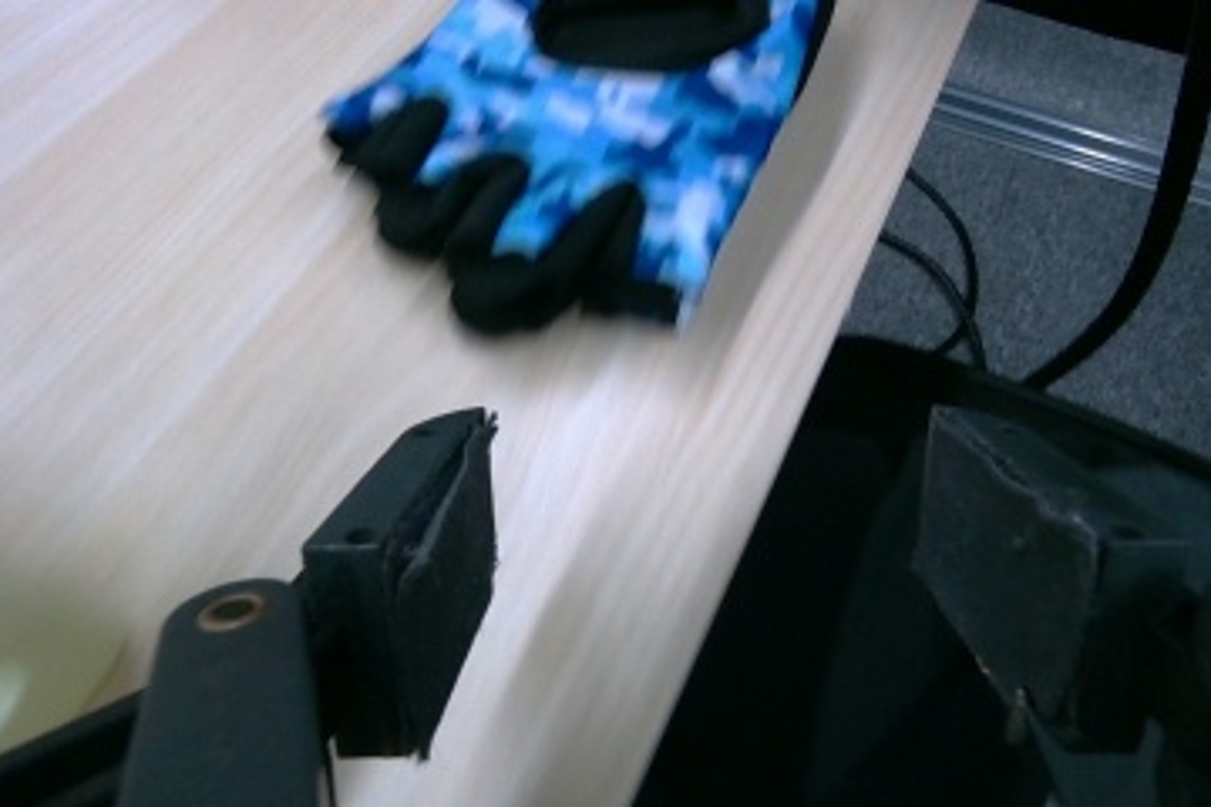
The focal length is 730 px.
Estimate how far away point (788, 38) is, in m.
0.15
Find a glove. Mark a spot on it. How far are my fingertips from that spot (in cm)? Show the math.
Where the fingertips would meet: pixel (715, 452), depth ≈ 11.4 cm
Glove: pixel (556, 142), depth ≈ 15.0 cm
Ahead = object depth − fingertip depth = 15.0 − 11.4 = 3.6 cm
Right of the fingertips ≈ -2.9 cm
Down from the fingertips ≈ -6.1 cm
Distance = √(ahead² + right² + down²) = √(3.6² + (-2.9)² + (-6.1)²) = 7.7 cm
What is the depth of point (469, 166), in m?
0.15
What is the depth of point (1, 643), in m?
0.12
